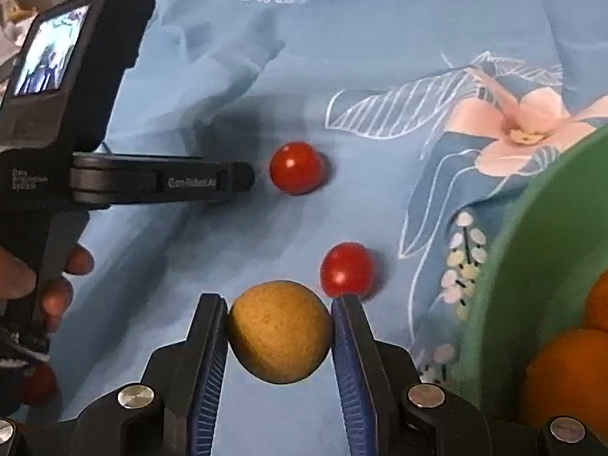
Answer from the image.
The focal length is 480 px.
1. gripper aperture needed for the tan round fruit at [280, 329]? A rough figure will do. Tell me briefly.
Maybe 1 in.
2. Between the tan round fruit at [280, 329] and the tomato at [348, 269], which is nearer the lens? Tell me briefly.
Closer: the tan round fruit
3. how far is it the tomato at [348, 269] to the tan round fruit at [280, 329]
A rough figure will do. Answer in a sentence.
My estimate is 4 in.
